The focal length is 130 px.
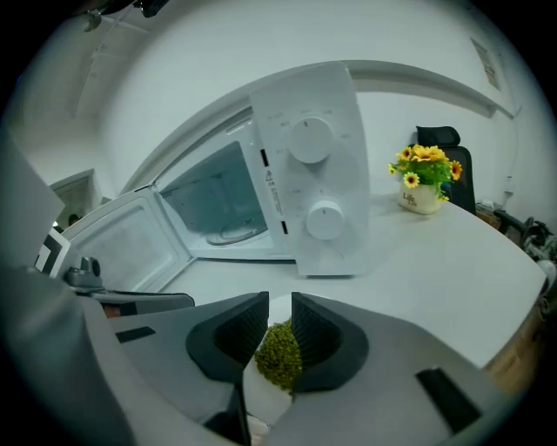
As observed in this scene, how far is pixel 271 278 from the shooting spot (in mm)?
231

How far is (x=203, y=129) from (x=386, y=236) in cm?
38.4

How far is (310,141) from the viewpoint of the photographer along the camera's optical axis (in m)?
0.095

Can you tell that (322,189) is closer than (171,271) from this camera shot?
Yes

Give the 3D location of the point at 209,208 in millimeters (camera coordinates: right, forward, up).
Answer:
(-257, 449, 64)

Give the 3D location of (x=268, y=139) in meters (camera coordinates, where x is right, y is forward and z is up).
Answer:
(-0.011, 0.117, 0.086)

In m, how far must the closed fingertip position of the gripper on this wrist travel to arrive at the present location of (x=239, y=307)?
0.036

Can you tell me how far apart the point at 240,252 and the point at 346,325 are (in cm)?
24.2

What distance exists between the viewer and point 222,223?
45.3 centimetres

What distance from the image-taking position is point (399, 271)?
0.511ft

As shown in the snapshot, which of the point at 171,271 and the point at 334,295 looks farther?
the point at 171,271

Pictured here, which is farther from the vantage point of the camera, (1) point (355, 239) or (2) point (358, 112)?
(1) point (355, 239)

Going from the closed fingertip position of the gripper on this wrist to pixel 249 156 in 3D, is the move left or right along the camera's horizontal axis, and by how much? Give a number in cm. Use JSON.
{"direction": "left", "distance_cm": 3.3}

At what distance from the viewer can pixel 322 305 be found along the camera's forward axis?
0.081 metres

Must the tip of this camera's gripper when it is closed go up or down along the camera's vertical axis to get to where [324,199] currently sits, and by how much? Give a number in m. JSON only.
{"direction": "up", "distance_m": 0.080}

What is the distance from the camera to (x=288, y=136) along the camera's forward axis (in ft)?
0.324

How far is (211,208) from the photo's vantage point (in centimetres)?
45.7

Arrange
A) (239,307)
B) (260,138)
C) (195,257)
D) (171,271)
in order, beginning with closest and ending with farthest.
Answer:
(239,307) → (260,138) → (171,271) → (195,257)

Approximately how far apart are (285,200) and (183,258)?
35.6cm

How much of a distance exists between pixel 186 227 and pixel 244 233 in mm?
186

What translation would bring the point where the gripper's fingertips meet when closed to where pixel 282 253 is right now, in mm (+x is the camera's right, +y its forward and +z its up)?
(13, 124, 4)

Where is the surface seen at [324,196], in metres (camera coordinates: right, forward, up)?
(0.045, 0.127, 0.030)

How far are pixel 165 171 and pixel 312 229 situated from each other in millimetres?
319

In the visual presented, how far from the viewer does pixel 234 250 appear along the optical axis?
0.887 ft

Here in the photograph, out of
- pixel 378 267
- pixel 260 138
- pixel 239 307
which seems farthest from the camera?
pixel 378 267

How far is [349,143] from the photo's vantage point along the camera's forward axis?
3.82 inches

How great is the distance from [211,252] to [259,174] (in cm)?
23.8
